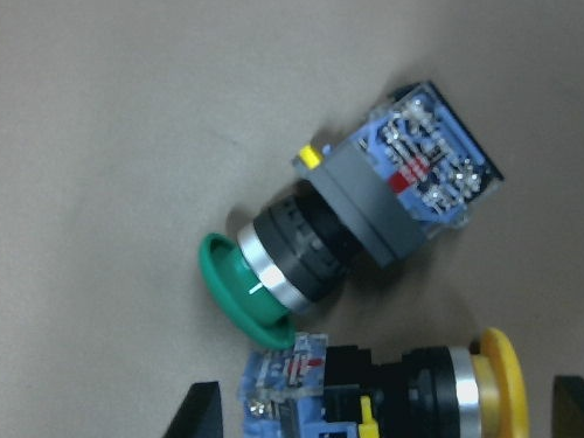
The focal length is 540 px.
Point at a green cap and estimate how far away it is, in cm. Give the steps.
Position in the image: (248, 303)
Edges: (202, 243), (285, 347)
Size in the image = √((285 − 202)² + (347 − 243)²) = 133 px
True size ≈ 3.7 cm
Distance = focal length × true size ÷ size in the image = 540 × 3.7 ÷ 133 = 15.0 cm
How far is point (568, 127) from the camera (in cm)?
16.5
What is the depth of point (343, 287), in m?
0.18
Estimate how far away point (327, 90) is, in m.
0.16
